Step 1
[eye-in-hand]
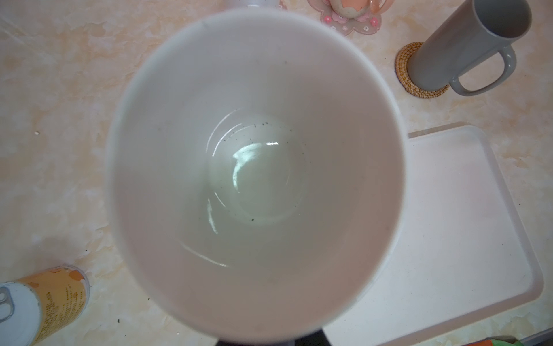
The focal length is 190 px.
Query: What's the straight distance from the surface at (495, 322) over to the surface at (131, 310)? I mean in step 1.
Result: roughly 539 mm
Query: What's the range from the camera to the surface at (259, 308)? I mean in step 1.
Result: roughly 69 mm
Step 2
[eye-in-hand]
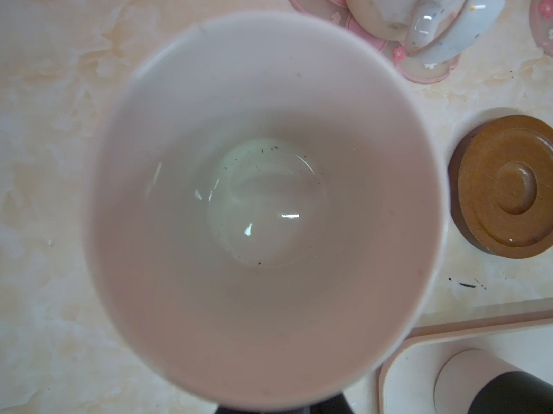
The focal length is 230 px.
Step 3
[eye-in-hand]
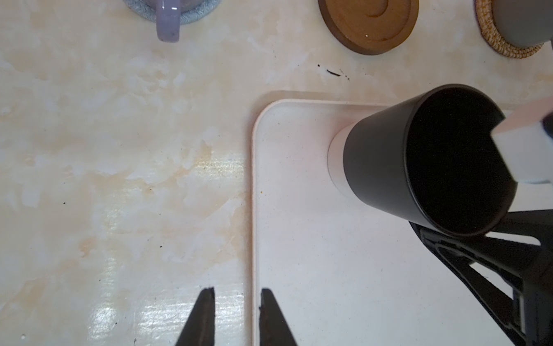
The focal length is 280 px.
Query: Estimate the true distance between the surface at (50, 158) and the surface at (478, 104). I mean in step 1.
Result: roughly 734 mm
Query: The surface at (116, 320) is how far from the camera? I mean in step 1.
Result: roughly 267 mm
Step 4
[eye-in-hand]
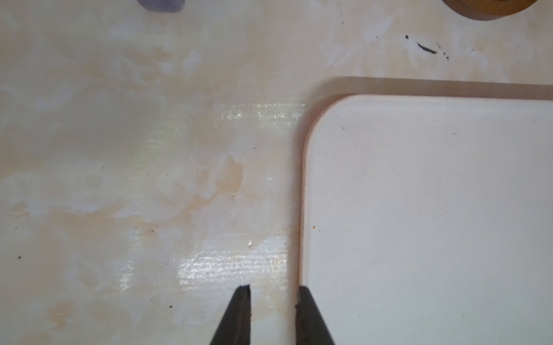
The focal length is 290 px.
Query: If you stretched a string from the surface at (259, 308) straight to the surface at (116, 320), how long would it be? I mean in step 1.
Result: roughly 325 mm
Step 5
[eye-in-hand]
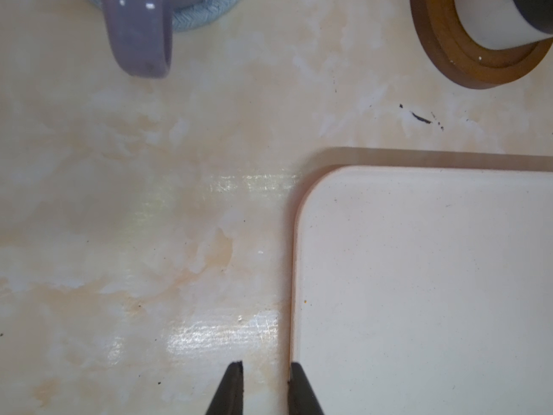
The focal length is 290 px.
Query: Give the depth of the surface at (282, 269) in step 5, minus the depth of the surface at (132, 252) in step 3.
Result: -44 mm
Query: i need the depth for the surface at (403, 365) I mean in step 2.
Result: roughly 187 mm
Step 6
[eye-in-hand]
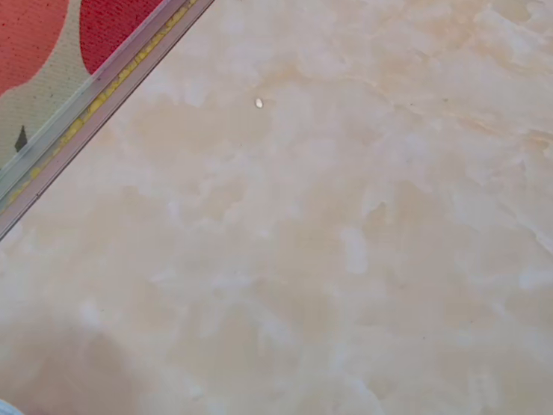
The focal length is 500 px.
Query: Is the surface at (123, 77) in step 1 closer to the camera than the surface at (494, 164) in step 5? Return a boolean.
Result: false
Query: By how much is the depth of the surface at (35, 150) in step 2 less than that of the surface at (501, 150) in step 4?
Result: 45 mm
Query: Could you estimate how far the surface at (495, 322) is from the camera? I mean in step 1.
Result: roughly 295 mm
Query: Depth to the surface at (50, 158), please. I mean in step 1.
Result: roughly 298 mm
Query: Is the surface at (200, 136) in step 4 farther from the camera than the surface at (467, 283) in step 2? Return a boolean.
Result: false
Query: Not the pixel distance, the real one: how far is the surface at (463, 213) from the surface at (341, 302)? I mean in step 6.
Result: roughly 83 mm
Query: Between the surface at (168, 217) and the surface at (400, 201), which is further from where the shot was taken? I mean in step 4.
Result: the surface at (400, 201)
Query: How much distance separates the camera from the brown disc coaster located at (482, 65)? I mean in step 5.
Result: roughly 185 mm
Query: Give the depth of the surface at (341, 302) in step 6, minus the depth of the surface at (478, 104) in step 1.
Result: -107 mm
